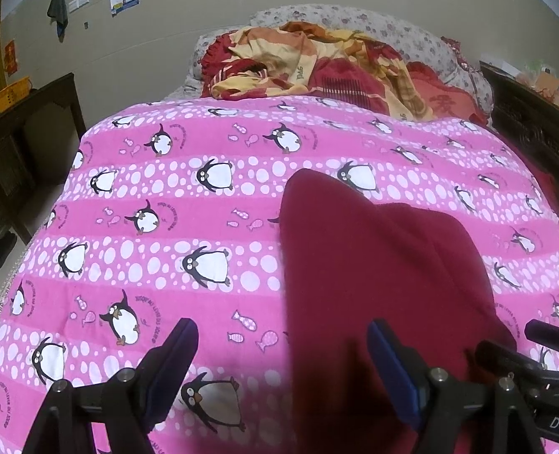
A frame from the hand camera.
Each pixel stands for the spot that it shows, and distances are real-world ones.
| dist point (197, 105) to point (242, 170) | 17 centimetres |
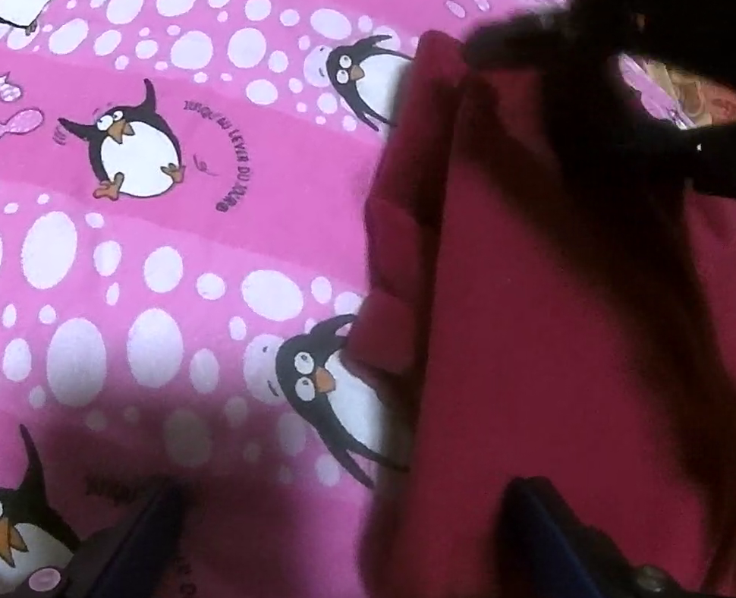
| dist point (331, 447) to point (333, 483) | 1 centimetre |
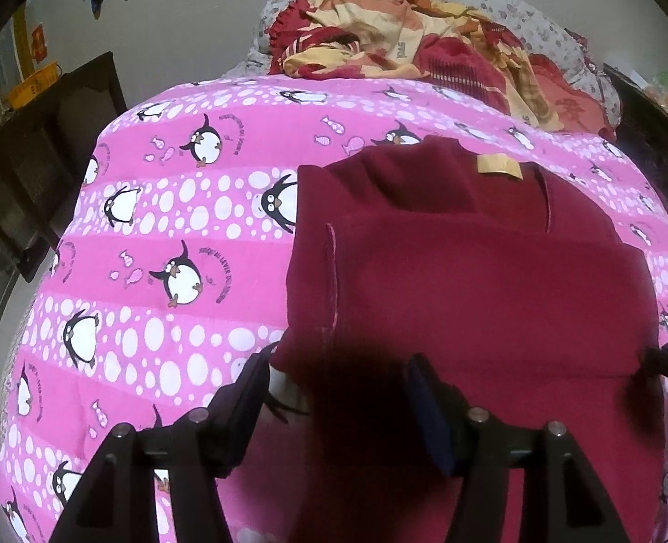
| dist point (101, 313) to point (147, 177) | 15 centimetres |
